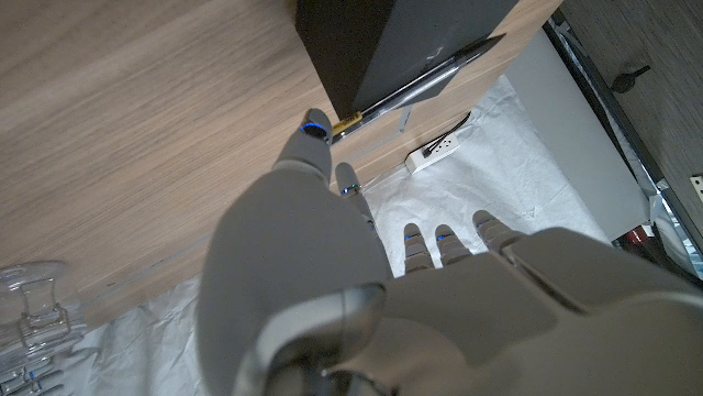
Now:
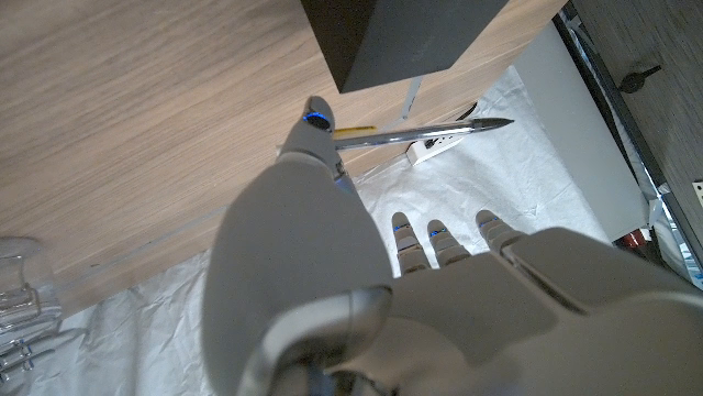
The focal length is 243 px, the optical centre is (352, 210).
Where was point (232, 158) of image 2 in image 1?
[241, 179]
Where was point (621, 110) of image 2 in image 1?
[614, 110]
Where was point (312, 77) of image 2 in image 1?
[315, 104]
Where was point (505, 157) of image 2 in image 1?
[501, 162]
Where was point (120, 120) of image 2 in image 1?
[147, 153]
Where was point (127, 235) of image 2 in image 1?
[143, 255]
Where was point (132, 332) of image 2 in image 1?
[143, 349]
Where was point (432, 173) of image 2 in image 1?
[431, 180]
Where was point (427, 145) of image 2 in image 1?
[425, 154]
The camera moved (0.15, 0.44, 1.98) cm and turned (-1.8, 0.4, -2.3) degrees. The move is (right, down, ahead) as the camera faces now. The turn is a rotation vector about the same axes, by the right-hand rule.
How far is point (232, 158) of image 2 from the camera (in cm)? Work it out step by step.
Match in image 1: (241, 179)
Lens distortion: small
Without the rotation = (241, 179) rotated by (1.8, -0.4, 2.3) degrees = (240, 167)
Disparity in y = 167 - 158 = 9 px, too small to triangulate
Estimated depth ≈ 30.8 cm
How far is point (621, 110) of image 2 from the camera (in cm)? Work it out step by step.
Match in image 1: (614, 110)
Lens distortion: small, but non-square pixels can throw off triangulation
Estimated depth ≈ 133.0 cm
